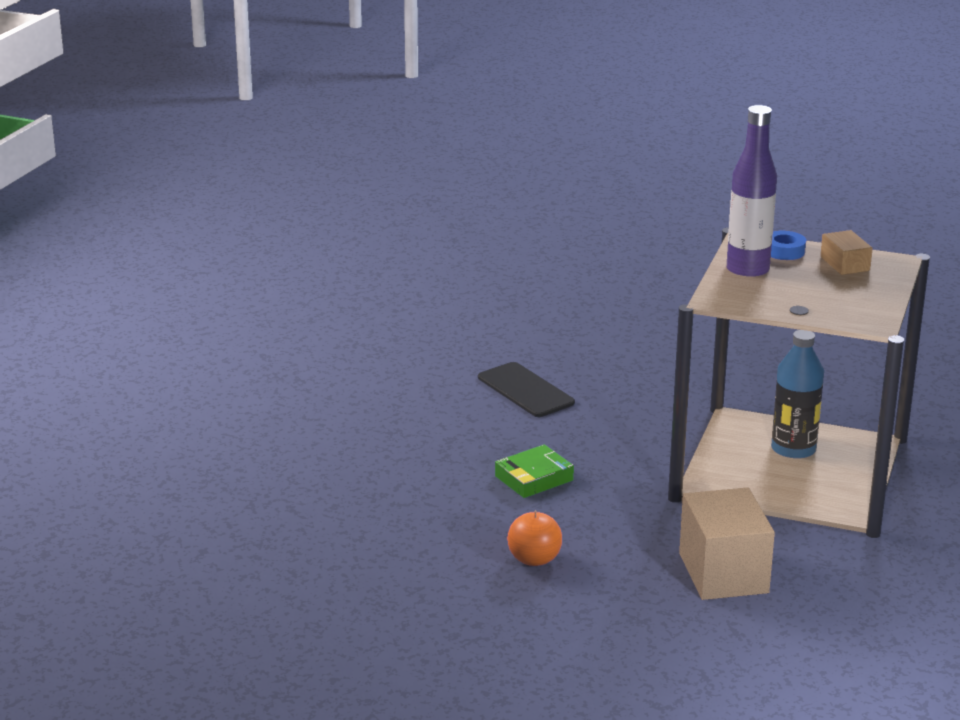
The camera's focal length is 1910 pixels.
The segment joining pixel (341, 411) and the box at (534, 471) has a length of 0.4 m.
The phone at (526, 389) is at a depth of 2.9 m.
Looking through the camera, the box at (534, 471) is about 2.7 m away.
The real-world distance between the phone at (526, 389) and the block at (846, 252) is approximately 0.6 m.
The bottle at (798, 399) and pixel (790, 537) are 0.2 m apart.
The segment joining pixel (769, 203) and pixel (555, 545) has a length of 0.5 m.
